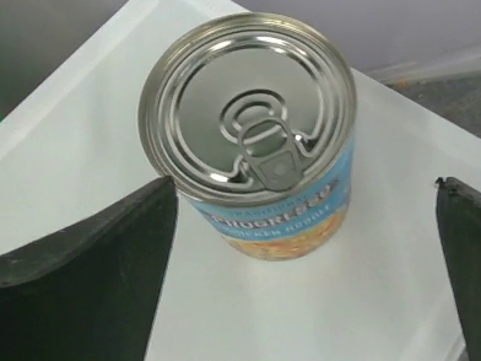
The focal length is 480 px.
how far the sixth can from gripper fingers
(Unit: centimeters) 4.6cm
